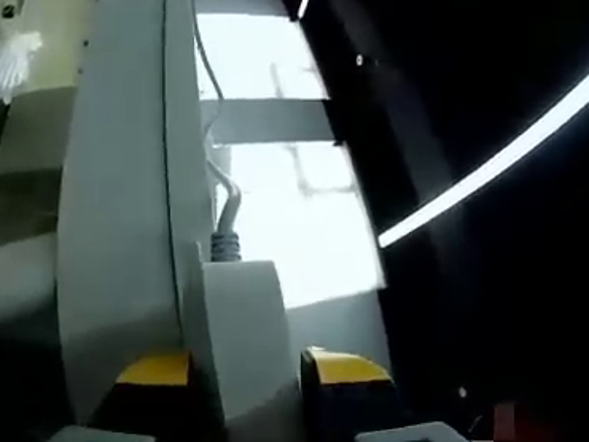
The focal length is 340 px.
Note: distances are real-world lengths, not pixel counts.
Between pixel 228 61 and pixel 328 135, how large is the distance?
150.1 centimetres

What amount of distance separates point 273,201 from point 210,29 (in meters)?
2.516

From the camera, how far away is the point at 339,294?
9.890ft

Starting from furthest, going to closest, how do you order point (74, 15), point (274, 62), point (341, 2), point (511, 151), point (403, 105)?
point (274, 62) → point (341, 2) → point (403, 105) → point (511, 151) → point (74, 15)

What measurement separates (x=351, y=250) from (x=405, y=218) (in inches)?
23.66

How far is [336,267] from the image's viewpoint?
3.081 metres

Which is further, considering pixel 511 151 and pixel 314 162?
pixel 314 162

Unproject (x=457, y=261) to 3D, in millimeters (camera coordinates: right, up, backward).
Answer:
(1342, -344, -2501)

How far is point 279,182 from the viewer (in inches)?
125.00

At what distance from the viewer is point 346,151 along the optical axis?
3.565 metres

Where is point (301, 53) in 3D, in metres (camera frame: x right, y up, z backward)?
(0.147, 2.203, -4.035)

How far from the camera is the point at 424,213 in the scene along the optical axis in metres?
2.702

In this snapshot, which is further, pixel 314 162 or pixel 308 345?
pixel 314 162

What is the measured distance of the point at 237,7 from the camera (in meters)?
4.020

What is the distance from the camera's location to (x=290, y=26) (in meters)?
4.197

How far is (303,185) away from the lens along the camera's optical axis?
3249 millimetres

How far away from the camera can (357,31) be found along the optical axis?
10.303ft

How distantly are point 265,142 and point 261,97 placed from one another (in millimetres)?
662

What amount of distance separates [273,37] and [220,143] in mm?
1998

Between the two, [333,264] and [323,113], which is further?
[323,113]

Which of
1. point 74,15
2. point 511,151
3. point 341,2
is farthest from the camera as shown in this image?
point 341,2

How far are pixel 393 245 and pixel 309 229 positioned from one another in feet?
2.884

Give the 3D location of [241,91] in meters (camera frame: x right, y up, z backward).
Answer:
(-0.570, 1.442, -3.493)
